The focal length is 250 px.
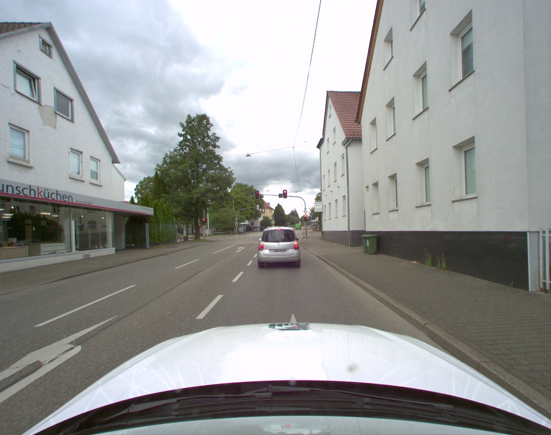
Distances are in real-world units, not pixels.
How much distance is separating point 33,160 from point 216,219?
49.1 metres

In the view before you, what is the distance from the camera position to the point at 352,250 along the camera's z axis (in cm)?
1425

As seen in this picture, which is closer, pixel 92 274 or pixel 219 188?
pixel 92 274

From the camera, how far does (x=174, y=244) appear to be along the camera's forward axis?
26551 millimetres

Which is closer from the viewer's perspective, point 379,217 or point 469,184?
point 469,184

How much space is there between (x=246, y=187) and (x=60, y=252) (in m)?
66.1

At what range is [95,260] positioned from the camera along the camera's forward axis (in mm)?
13927

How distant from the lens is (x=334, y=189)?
67.4 feet

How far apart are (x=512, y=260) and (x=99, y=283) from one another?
431 inches

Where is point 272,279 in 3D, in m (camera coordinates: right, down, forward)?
(-0.07, 1.82, 7.43)

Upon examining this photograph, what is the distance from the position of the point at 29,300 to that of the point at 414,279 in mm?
9377

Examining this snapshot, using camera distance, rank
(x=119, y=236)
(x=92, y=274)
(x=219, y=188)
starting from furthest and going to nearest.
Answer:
(x=219, y=188), (x=119, y=236), (x=92, y=274)

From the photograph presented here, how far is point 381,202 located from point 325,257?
358cm

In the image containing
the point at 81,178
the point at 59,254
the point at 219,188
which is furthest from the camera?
the point at 219,188

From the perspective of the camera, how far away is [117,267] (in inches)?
473

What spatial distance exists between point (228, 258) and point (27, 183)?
30.5 ft

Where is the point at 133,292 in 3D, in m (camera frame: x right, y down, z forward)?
(-3.58, 1.88, 6.45)

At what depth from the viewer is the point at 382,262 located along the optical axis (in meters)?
9.09

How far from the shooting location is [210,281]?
24.4 feet

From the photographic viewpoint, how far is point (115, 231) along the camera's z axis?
21631 mm

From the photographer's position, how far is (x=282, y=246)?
9.22m

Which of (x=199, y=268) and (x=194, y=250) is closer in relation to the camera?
(x=199, y=268)

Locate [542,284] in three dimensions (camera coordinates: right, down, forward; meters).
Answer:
(5.20, 1.28, 4.63)
